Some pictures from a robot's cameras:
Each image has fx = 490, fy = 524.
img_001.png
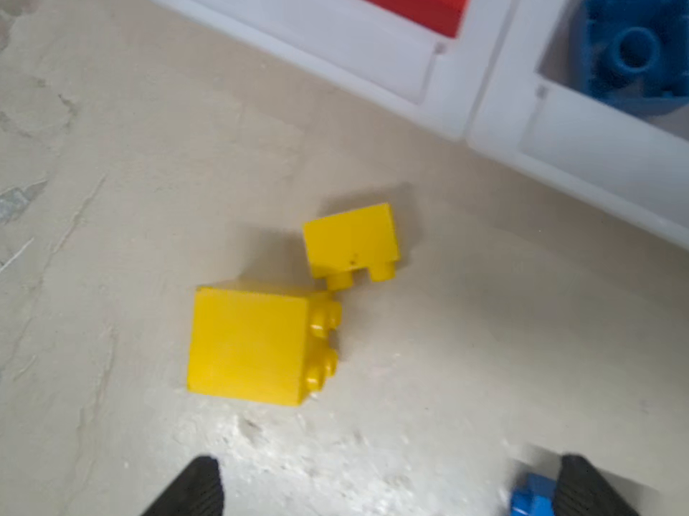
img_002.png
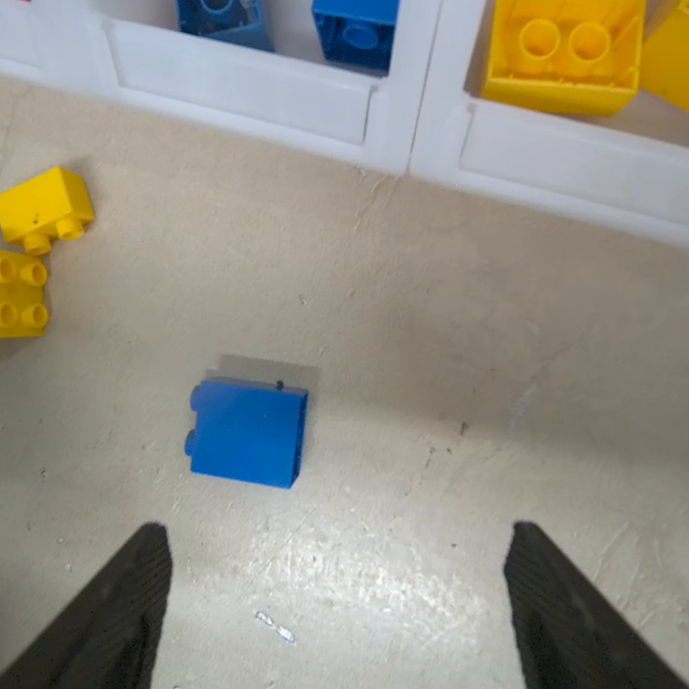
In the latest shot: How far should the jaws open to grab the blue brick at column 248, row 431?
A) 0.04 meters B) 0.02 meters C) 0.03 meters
A
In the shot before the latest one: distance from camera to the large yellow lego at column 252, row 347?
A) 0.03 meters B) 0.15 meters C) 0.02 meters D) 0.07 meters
B
